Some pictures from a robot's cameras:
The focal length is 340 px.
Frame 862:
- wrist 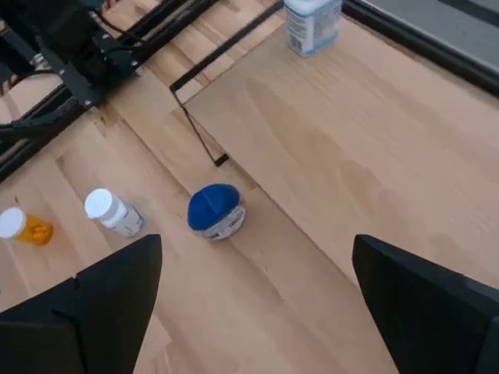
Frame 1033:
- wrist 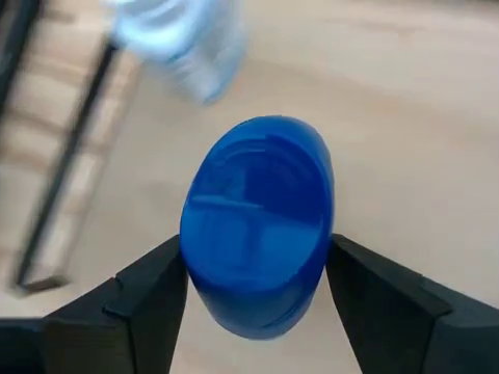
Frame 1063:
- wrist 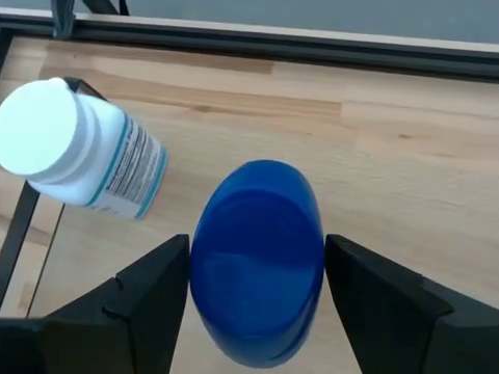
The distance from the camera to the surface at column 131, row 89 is 39 cm.
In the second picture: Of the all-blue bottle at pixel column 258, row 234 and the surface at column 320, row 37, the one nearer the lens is the all-blue bottle at pixel column 258, row 234.
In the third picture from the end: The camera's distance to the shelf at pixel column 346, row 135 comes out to 32 cm.
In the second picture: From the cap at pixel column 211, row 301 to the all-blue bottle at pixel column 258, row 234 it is 2 cm.
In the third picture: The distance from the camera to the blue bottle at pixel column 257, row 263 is 9 cm.
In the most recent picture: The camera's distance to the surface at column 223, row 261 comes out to 9 cm.
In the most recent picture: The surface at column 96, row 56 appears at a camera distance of 41 cm.
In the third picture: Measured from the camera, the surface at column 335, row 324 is 31 cm away.
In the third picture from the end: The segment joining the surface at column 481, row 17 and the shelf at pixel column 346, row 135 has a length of 131 cm.
